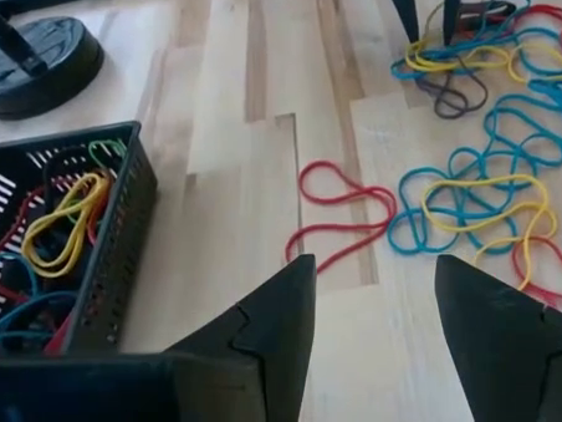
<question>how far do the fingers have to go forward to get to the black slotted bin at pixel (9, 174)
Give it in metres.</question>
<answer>Depth-wise, along the approach, the black slotted bin at pixel (9, 174) lies in front of the fingers by 0.170m.</answer>
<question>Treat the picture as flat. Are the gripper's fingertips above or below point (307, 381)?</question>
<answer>The gripper's fingertips appear above point (307, 381) in the picture.</answer>
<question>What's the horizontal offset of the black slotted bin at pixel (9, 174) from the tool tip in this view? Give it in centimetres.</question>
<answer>The lateral move that lines the hand up with the black slotted bin at pixel (9, 174) is 24.2cm to the left.</answer>
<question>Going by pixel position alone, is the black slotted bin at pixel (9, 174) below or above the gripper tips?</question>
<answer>In the photo, the black slotted bin at pixel (9, 174) is above the gripper tips.</answer>
